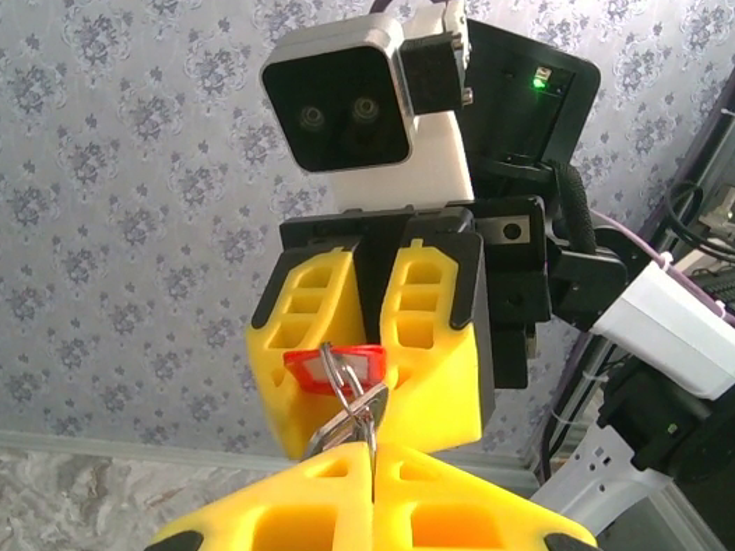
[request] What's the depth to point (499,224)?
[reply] I'd say 19.4 centimetres.
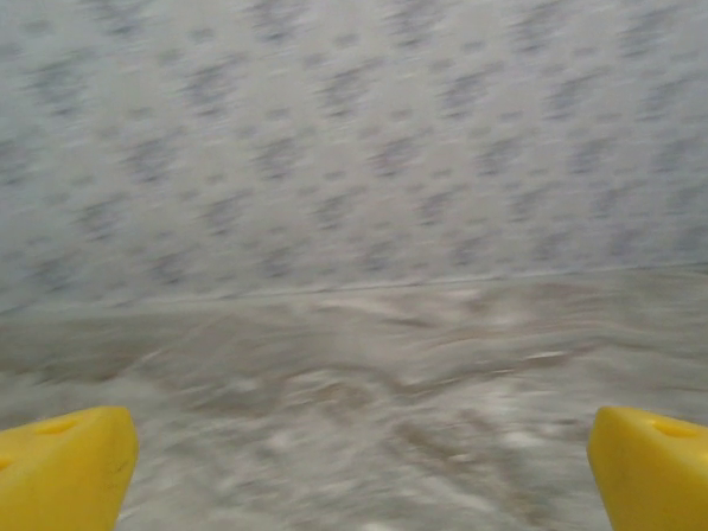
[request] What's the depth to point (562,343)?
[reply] I'd say 52.2 centimetres.
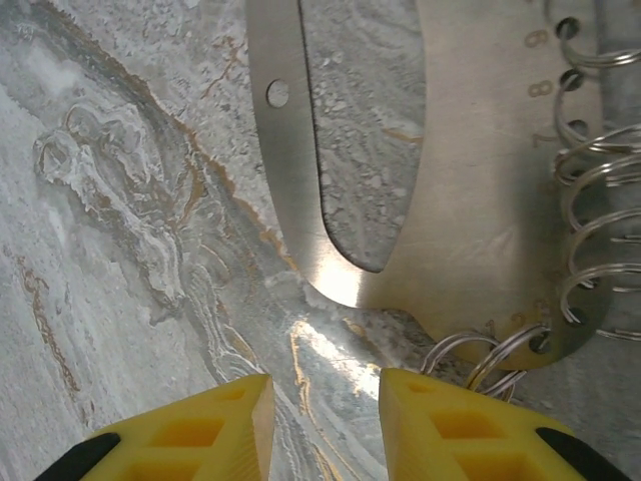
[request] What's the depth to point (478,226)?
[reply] I'd say 9.1 centimetres.
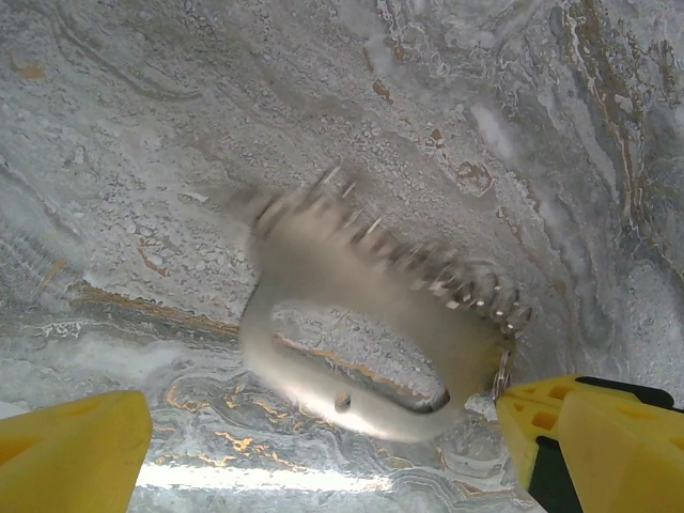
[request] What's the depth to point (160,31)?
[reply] I'd say 15.3 centimetres.
